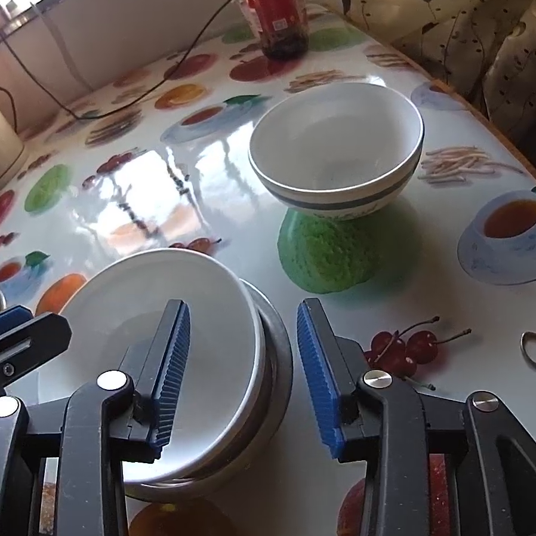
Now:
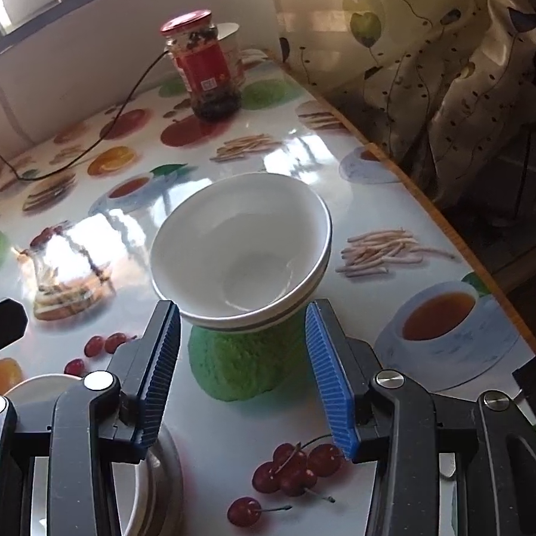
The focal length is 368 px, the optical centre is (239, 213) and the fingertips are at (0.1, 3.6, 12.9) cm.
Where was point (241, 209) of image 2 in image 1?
[331, 114]
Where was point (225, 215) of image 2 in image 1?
[316, 118]
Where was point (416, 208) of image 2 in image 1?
[484, 132]
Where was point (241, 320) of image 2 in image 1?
[342, 195]
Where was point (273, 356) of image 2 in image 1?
[366, 250]
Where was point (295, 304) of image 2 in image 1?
[391, 188]
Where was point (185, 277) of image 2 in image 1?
[280, 170]
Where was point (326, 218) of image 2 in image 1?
[418, 117]
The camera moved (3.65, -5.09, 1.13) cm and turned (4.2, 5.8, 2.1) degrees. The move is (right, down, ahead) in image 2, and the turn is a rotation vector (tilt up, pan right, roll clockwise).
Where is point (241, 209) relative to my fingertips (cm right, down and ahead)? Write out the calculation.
Same point in image 1: (331, 114)
Lens distortion: too large to triangulate
Depth by eye ≈ 24.4 cm
Right of the camera = (x − centre x) × depth ÷ focal length = (241 − 239) × 24.4 ÷ 368 = 0.1 cm
Down from the camera = (y − centre y) × depth ÷ focal length = (209 − 213) × 24.4 ÷ 368 = -0.3 cm
From the fingertips = (right, down, depth) − fingertips = (0.1, -0.3, 24.4) − (0.1, 3.6, 12.9) = (0.0, -3.9, 11.5) cm
Would closing now pinch that exact spot? no
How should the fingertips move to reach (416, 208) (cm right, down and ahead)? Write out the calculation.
Same point in image 1: (484, 132)
Lens distortion: too large to triangulate
Depth by eye ≈ 25.7 cm
Right of the camera ≈ 13.4 cm
Down from the camera ≈ -0.4 cm
From the fingertips = (right, down, depth) − fingertips = (13.4, -0.4, 25.7) − (0.1, 3.6, 12.9) = (13.3, -4.0, 12.8) cm
Would closing now pinch that exact spot? no
